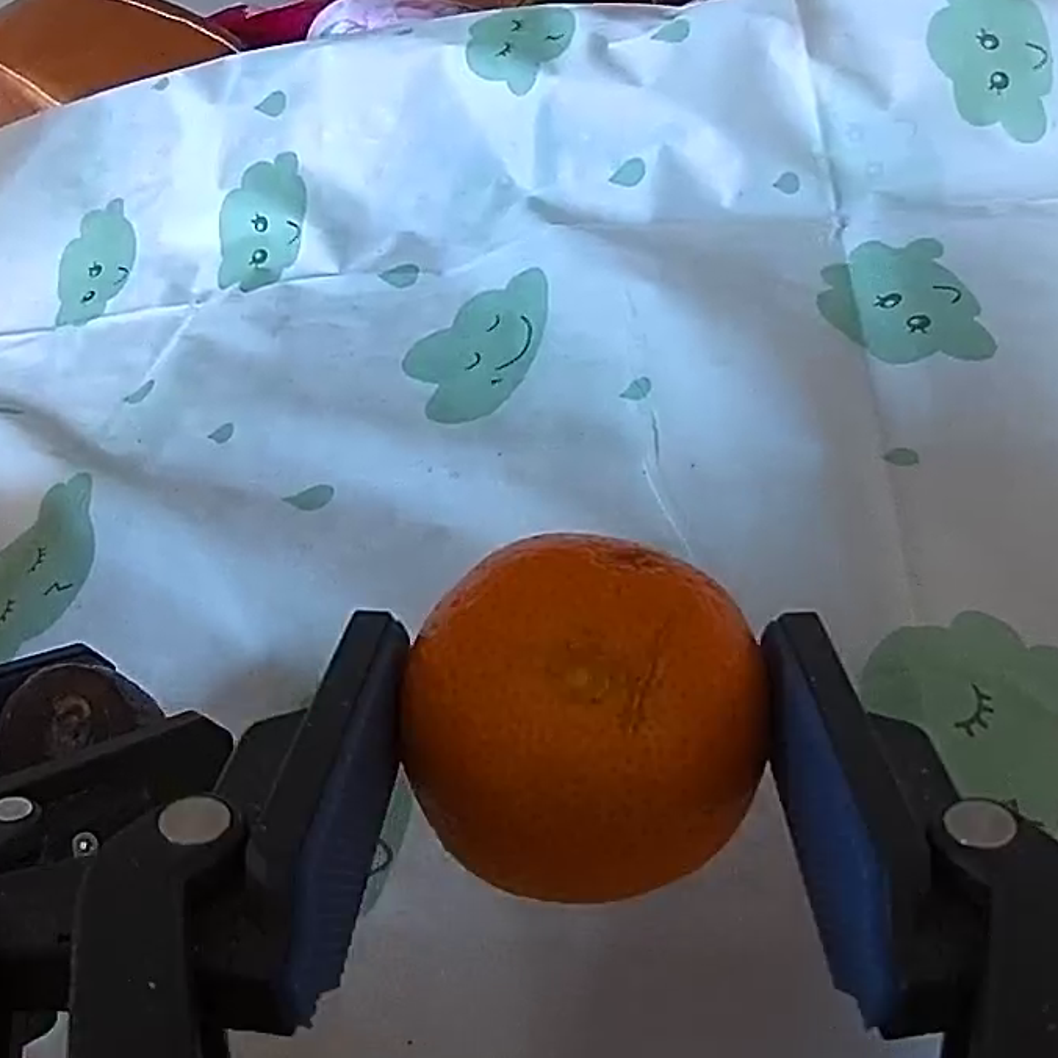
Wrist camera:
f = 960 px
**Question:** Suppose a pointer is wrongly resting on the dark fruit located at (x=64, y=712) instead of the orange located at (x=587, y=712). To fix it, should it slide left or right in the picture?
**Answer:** Right.

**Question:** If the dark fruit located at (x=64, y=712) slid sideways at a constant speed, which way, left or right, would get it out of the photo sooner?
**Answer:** Left.

